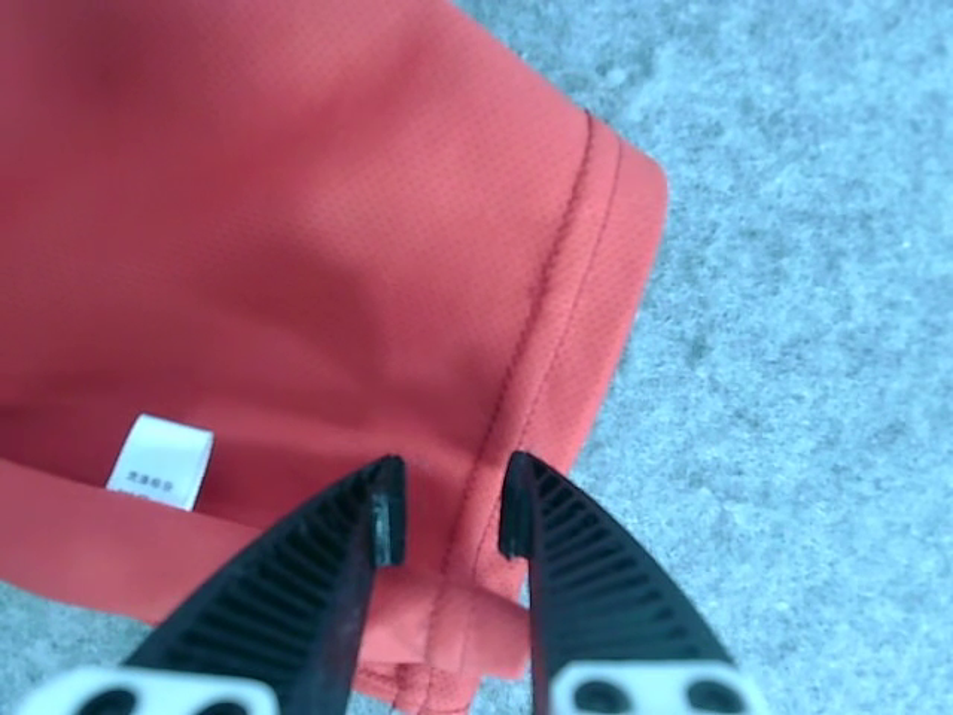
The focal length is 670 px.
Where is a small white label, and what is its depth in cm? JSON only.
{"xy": [161, 462], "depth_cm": 13.3}
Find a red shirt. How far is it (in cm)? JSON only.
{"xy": [300, 252], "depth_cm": 12.9}
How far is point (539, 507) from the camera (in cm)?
10.4
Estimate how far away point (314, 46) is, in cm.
12.2
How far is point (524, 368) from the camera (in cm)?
13.4
